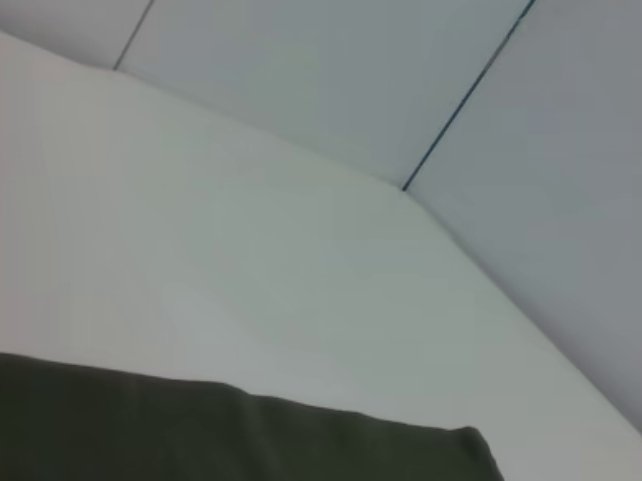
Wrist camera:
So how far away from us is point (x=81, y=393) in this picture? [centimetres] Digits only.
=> 44.4
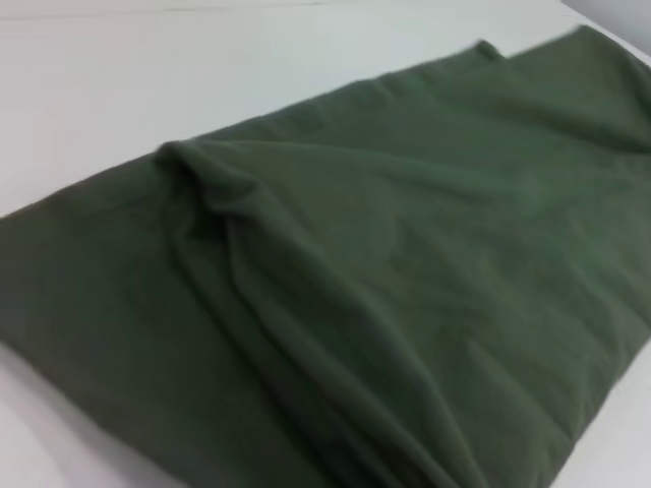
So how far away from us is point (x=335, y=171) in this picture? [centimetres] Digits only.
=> 35.7
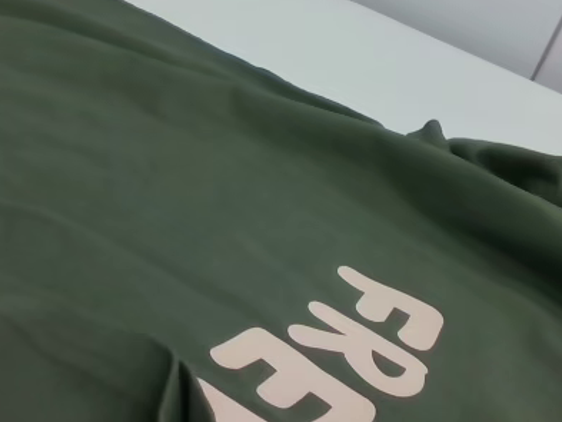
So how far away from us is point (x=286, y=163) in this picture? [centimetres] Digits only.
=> 43.7
